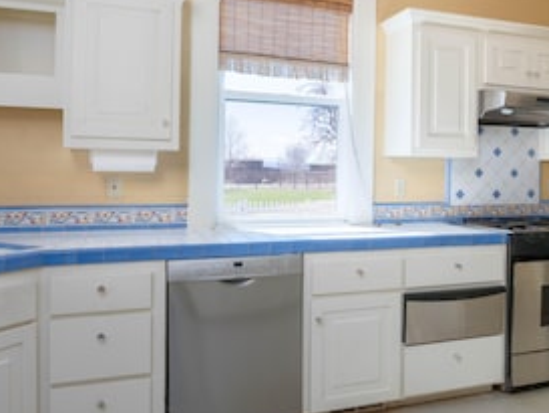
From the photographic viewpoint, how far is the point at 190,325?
8.75ft

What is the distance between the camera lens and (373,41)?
11.4 feet

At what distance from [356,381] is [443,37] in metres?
2.01

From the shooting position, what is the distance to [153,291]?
2629 millimetres

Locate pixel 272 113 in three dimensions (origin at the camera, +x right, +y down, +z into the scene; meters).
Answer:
(0.00, -0.56, 3.42)

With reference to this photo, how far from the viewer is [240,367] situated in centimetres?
275

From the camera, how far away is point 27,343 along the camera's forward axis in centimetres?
249

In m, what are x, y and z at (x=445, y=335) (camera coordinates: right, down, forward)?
(0.93, 0.69, 3.06)

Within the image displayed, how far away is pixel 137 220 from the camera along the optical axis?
10.4 feet

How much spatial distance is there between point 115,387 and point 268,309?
72 centimetres

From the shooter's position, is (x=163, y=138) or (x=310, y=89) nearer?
(x=163, y=138)

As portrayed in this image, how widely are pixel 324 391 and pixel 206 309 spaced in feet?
2.46

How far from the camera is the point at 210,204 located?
325cm

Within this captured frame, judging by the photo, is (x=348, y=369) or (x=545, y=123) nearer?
(x=348, y=369)

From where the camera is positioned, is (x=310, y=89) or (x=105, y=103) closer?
(x=105, y=103)

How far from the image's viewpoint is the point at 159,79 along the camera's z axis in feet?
9.39

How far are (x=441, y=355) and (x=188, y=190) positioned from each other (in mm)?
1645

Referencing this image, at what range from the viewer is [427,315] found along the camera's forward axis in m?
3.01

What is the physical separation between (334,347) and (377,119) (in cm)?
144

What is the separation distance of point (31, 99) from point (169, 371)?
1.41 meters

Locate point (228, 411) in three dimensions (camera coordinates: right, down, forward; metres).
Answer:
(-0.19, 0.93, 2.75)
